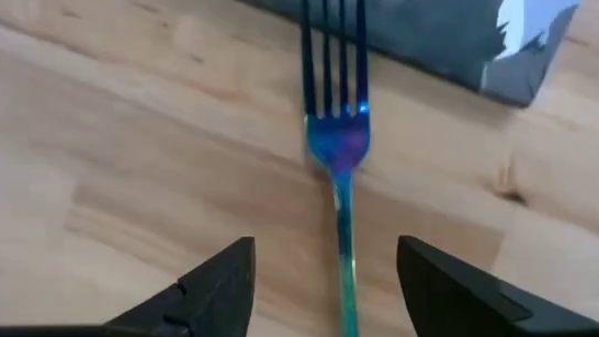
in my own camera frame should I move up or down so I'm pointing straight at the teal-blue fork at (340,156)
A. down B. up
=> B
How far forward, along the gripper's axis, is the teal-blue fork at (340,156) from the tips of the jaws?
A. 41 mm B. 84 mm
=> A
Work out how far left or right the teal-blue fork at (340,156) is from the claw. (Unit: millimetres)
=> 6 mm to the right.
